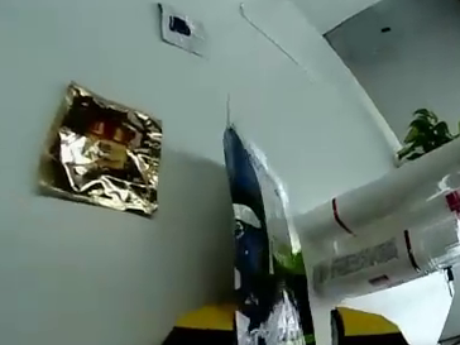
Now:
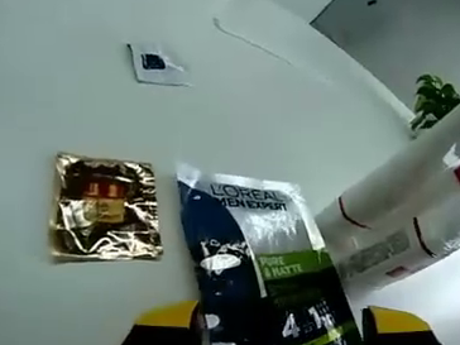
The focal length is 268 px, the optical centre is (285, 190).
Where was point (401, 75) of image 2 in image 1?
[397, 105]
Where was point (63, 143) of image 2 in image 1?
[76, 76]
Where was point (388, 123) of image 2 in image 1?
[377, 147]
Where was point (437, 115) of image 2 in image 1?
[426, 149]
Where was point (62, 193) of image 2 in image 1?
[64, 123]
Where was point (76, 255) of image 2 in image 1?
[65, 192]
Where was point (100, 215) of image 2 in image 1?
[100, 156]
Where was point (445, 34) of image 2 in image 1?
[449, 76]
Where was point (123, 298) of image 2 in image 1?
[105, 250]
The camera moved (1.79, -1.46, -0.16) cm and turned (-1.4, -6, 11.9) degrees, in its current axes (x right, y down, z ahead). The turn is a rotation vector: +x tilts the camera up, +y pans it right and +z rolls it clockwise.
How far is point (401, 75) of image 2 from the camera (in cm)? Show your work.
In image 1: (397, 105)
Lens distortion: too large to triangulate
Depth by eye: about 244.9 cm
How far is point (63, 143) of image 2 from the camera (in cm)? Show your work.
In image 1: (76, 76)
Lens distortion: too large to triangulate
Depth by eye: about 11.8 cm
